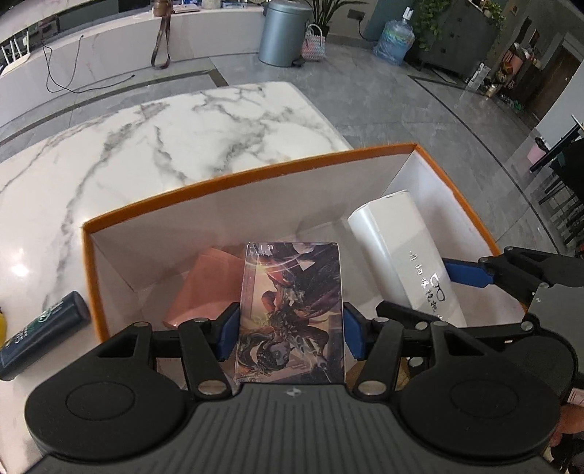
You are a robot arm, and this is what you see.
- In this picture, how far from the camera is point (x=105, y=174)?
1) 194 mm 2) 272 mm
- 2
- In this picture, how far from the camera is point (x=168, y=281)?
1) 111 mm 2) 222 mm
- 2
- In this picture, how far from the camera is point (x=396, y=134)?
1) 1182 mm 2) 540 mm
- 1
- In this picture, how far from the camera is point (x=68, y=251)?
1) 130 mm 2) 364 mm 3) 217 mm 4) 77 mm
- 3
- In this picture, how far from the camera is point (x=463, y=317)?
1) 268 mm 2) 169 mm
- 2
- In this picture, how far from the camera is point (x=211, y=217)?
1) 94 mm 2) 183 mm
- 2
